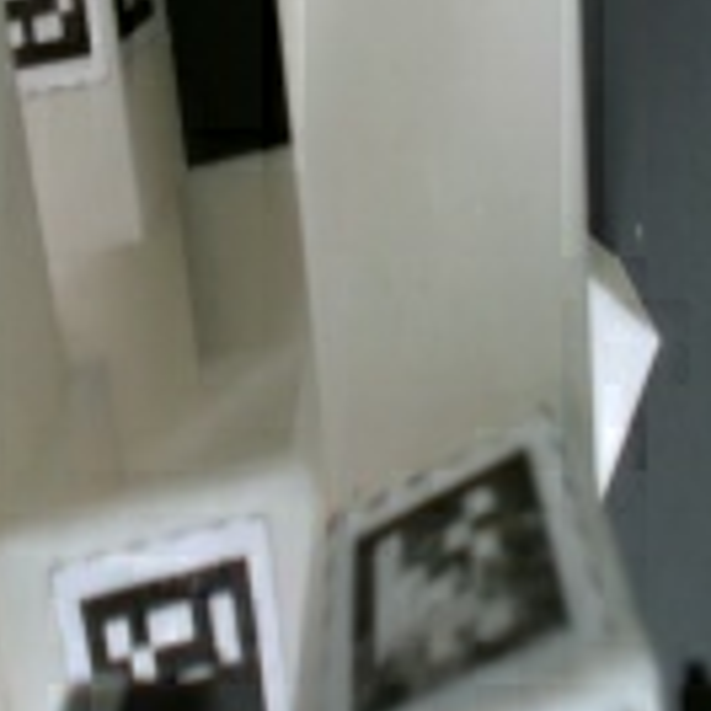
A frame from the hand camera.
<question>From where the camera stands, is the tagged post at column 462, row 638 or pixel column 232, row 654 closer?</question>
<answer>The tagged post at column 462, row 638 is closer.</answer>
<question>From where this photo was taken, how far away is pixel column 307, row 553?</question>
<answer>Depth: 97 mm.</answer>
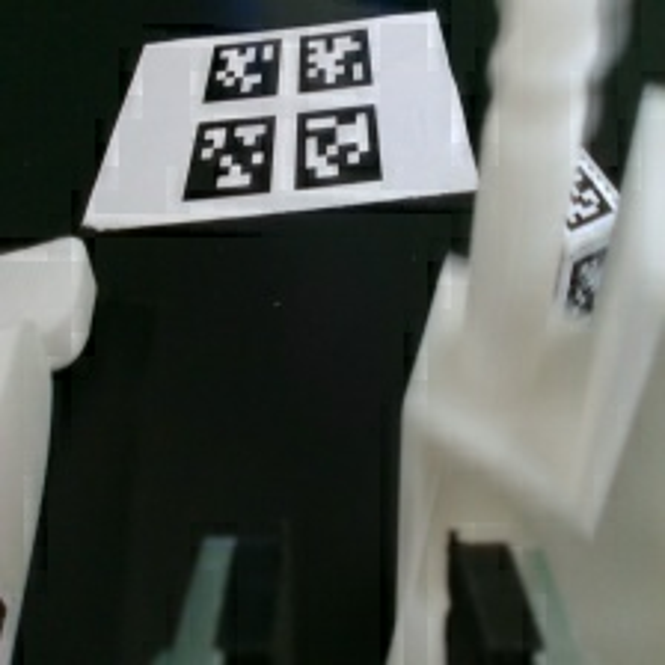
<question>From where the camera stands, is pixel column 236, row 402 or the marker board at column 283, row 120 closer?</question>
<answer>Pixel column 236, row 402 is closer.</answer>
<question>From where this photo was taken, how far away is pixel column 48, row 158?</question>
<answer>Depth: 285 mm.</answer>
